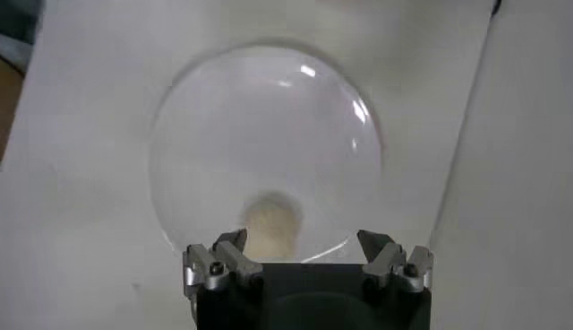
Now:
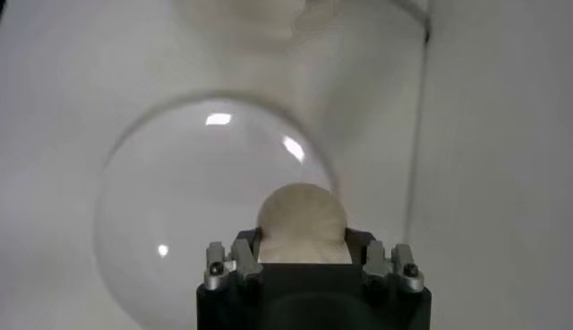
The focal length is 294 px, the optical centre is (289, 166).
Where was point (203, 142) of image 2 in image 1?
[254, 86]
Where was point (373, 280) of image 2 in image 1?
on the gripper
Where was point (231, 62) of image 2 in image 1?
[286, 3]
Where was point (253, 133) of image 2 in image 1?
[306, 82]
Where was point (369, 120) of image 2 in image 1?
[422, 81]
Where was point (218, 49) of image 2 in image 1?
out of view
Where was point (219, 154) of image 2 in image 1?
[269, 102]
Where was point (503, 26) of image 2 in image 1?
out of view
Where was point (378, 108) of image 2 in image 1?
[432, 69]
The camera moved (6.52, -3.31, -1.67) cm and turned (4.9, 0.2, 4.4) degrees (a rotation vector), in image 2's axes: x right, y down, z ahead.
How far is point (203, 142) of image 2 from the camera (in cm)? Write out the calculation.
Match in image 1: (254, 86)
Lens distortion: small
With the camera's turn undone = (254, 86) rotated by (-4.9, -0.2, -4.4) degrees = (249, 115)
Parallax in x = 249 - 203 = 46 px
Pixels from centre = 249 - 289 = -40 px
Depth = (focal length · move right - pixels from centre · move ahead) / parallax = (294 · 6.52 - (-40) · (-1.67)) / 46 = (1916.88 - 66.8) / 46 = 1850.08 / 46 = 40.2 cm
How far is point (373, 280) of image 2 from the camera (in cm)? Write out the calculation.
Match in image 1: it moves with the camera, so can't triangulate
Estimated depth ≈ 14.5 cm
